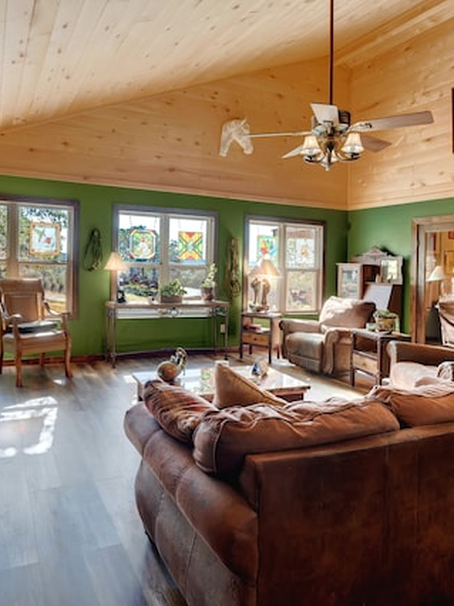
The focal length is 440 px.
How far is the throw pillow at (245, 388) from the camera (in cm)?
187.2
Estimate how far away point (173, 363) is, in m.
2.51
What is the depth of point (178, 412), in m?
1.79
